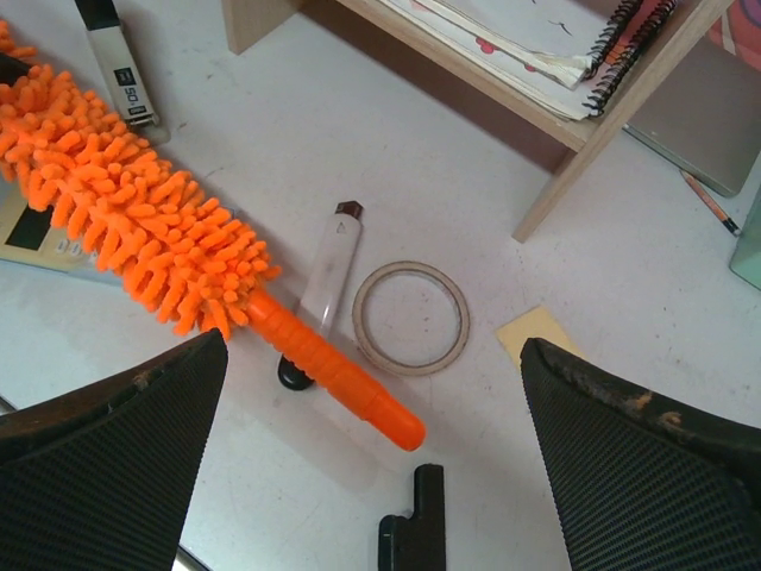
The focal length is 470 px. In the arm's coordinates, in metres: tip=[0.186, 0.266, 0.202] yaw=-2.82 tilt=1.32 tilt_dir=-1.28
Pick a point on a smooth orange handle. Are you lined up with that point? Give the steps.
Smooth orange handle: at (352, 387)
Spot straight below the gripper: (335, 436)
Error right in the picture ≈ 0.006 m
Error up in the picture ≈ 0.020 m
Picture right, in the arm's axes = (cos(yaw), sin(yaw)) = (cos(-2.82), sin(-2.82)) = (-0.949, -0.316)
Picture up, in the arm's axes = (-sin(yaw), cos(yaw)) = (0.316, -0.949)
Move = error right * picture right + error up * picture up = 0.006 * (-0.949, -0.316) + 0.020 * (0.316, -0.949) = (0.001, -0.021) m
Target = tip + move = (0.186, 0.266) + (0.001, -0.021) = (0.187, 0.245) m
Distance to move = sqrt(0.001^2 + (-0.021)^2) = 0.021 m
Lined up (within 0.02 m)? 0.021 >= 0.02, so no
